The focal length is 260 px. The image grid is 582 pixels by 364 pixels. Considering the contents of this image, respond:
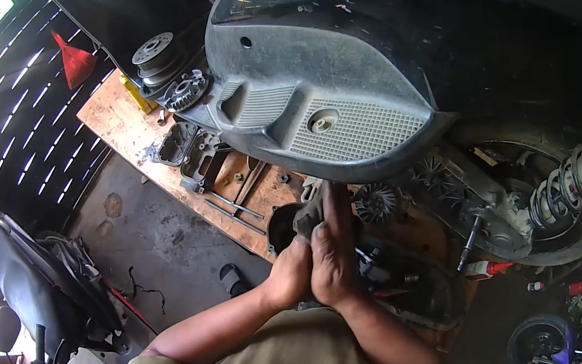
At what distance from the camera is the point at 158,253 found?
1.30 m

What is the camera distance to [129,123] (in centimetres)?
78.1

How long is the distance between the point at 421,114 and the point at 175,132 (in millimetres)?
717

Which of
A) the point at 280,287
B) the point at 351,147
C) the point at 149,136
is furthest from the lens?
the point at 149,136

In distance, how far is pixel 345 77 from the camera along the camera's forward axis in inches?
8.02

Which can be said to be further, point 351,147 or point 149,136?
point 149,136

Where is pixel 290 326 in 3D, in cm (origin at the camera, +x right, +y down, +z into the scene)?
(0.1, 21.7, 34.3)

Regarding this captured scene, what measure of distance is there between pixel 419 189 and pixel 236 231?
437 millimetres

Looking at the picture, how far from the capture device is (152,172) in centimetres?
70.3

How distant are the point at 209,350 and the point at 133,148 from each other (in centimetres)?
70.6

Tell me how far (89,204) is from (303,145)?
6.062ft

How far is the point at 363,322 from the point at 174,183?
59.9 cm

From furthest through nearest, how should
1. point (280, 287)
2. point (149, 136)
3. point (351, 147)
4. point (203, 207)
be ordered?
point (149, 136)
point (203, 207)
point (280, 287)
point (351, 147)

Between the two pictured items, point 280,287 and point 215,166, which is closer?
point 280,287

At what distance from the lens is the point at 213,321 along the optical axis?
0.966 ft

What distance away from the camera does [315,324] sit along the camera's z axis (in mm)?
351

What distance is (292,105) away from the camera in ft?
0.81

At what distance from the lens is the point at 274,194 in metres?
0.67

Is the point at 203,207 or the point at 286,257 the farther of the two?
the point at 203,207

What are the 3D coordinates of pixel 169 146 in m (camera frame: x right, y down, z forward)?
(-0.353, -0.106, 0.688)

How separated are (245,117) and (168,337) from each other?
327 mm

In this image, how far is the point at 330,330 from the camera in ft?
1.11

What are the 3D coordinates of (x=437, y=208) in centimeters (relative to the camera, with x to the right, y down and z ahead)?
(28.3, 4.9, 43.4)
